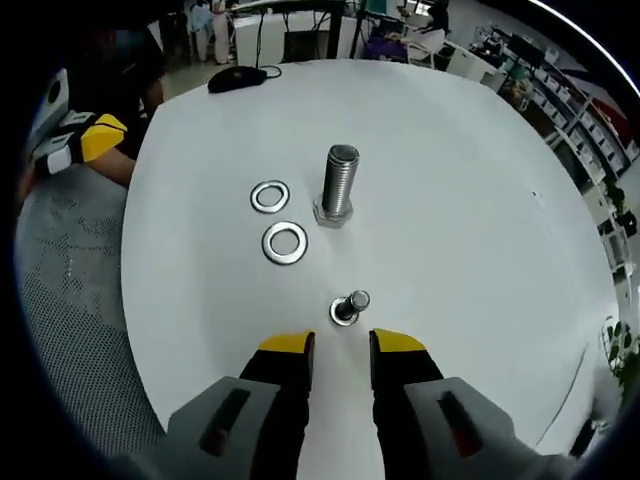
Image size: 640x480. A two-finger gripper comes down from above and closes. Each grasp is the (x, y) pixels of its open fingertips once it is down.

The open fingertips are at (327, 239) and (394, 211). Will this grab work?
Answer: No

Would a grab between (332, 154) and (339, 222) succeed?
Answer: Yes

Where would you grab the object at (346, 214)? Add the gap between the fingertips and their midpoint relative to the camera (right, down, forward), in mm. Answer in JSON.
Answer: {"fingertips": [[298, 186], [376, 191]], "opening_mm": 55, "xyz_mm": [3, -34, 144]}

